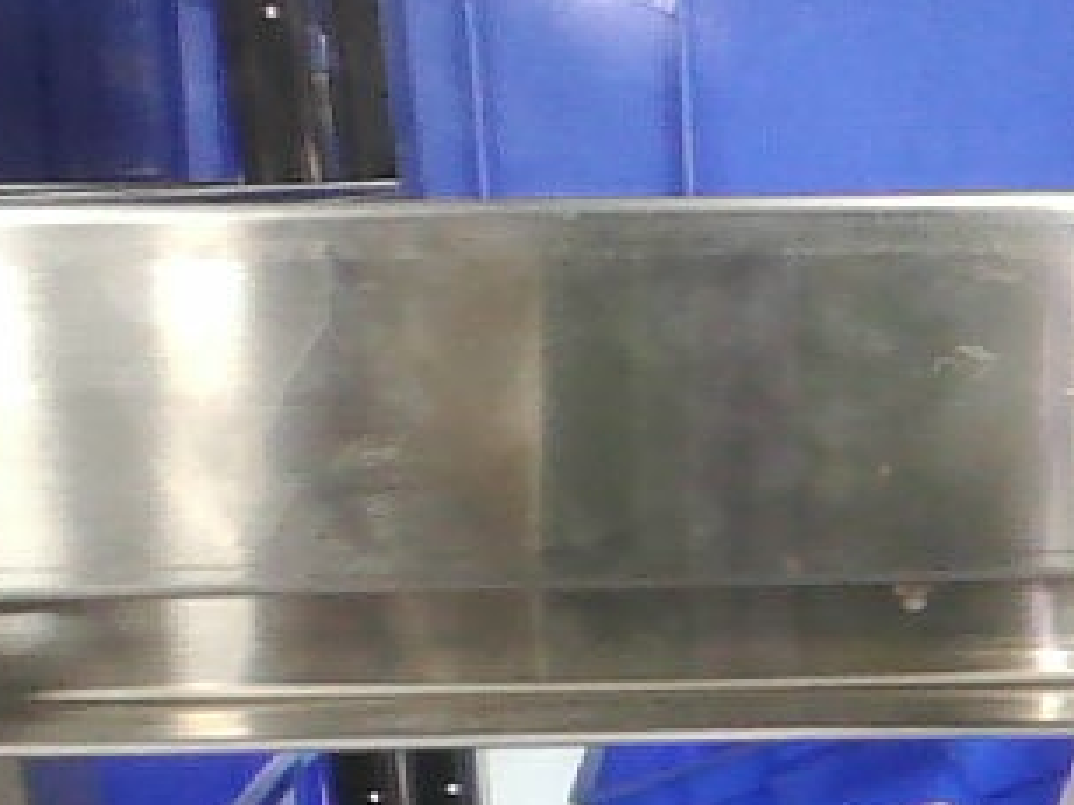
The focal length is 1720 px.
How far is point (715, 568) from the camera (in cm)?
31.3
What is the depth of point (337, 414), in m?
0.303
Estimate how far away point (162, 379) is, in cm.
30.2
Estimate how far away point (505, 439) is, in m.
0.305
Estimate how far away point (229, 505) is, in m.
0.307
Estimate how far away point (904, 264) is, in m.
0.299
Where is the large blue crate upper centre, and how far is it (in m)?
(571, 5), 0.545 m
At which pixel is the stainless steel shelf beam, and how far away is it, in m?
(285, 467), 0.306 m
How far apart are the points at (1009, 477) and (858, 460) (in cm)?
2.7
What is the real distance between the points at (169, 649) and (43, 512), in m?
0.046
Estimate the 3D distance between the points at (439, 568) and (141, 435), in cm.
5.7
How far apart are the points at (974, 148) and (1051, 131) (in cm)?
2.5
